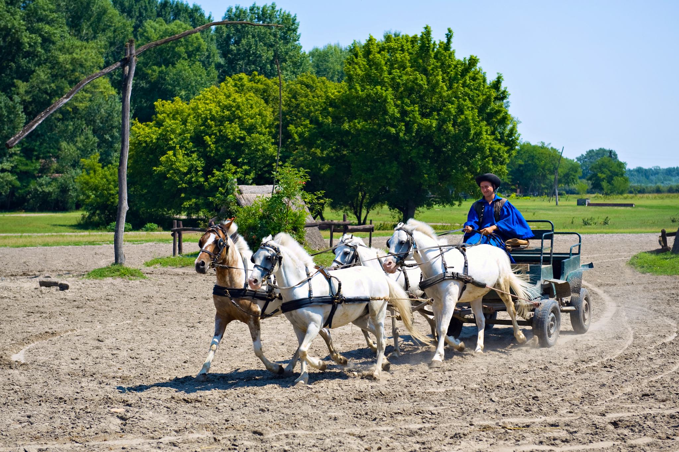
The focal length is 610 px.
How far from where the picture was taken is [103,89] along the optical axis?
56.4m

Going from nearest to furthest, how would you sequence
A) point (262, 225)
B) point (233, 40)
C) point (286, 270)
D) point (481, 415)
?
point (481, 415) < point (286, 270) < point (262, 225) < point (233, 40)

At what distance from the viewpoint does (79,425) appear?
622cm

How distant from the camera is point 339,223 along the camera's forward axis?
67.8ft

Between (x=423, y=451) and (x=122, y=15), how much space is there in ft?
280

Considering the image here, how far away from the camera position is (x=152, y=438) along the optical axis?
582 cm

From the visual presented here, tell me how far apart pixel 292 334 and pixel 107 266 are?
9506mm

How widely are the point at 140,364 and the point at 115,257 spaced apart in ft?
33.1

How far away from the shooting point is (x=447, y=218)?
46188mm

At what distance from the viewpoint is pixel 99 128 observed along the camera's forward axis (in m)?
56.2

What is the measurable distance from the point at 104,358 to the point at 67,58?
4948 centimetres

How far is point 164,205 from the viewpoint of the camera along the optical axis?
1469 inches

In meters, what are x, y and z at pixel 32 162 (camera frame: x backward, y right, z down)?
(-52.22, -26.45, -5.43)

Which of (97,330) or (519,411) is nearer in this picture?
(519,411)

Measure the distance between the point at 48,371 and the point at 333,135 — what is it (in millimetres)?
27819

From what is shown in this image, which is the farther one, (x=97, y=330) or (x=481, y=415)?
(x=97, y=330)

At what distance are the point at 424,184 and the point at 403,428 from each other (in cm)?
2712

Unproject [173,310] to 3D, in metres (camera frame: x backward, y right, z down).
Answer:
(-12.99, -3.55, 1.81)

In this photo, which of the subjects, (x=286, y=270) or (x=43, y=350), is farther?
(x=43, y=350)

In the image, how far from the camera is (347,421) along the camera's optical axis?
6.12 meters

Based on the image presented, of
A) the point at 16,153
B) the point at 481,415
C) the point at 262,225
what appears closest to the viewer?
the point at 481,415

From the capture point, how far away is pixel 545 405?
650 centimetres

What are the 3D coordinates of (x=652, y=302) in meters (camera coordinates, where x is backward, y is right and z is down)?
(-13.37, 6.92, 1.70)
